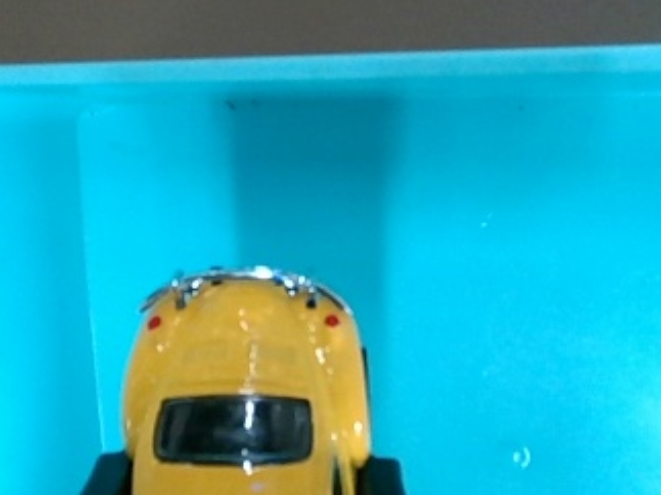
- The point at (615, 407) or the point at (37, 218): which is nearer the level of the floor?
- the point at (615, 407)
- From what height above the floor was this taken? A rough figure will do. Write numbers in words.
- twenty-three centimetres
